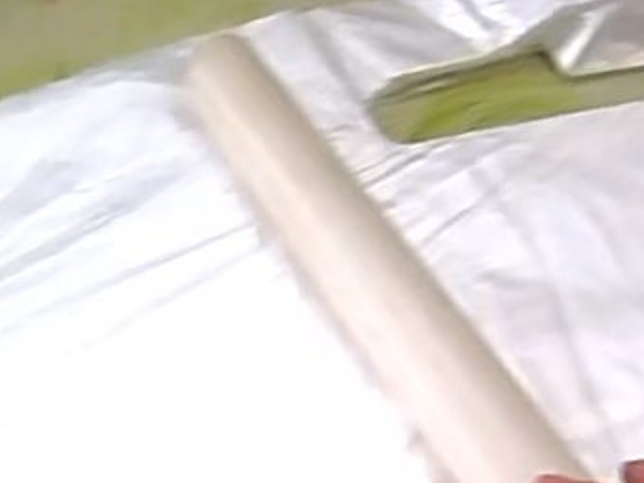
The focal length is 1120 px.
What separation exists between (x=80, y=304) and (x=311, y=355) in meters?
0.108

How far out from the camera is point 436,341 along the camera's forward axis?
0.422 metres

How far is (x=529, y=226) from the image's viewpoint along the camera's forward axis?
1.593ft

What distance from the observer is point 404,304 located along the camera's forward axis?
1.414ft

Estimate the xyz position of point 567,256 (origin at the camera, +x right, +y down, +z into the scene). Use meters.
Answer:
(0.103, 0.006, 0.476)

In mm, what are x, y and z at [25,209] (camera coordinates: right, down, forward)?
(-138, -15, 516)

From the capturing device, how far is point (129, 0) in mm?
596

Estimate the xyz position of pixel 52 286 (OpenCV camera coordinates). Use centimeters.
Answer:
(-12.1, 2.0, 49.6)

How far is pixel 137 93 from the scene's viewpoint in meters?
0.543

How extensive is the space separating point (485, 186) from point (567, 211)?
3.7 cm

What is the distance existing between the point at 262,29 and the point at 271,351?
0.178 meters

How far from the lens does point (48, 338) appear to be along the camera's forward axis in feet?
1.591

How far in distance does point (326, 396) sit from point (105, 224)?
13.5cm

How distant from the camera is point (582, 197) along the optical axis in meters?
0.490

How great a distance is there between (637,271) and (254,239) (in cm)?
16.2

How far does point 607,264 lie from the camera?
47.3 cm

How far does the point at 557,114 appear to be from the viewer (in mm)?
518

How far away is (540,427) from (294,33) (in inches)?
9.78
